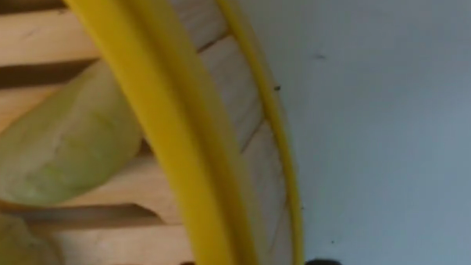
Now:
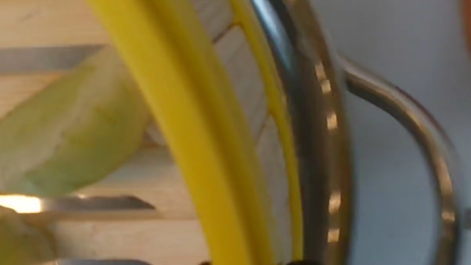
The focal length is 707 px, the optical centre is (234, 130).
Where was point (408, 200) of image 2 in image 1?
out of view
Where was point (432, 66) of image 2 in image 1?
out of view
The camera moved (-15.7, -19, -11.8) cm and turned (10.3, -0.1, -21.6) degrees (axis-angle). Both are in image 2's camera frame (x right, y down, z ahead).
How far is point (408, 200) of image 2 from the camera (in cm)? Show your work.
Match in image 1: out of view, so can't triangulate
Depth by eye ≈ 28.7 cm
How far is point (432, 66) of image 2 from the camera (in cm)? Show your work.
Match in image 1: out of view, so can't triangulate
Depth by eye ≈ 28.5 cm
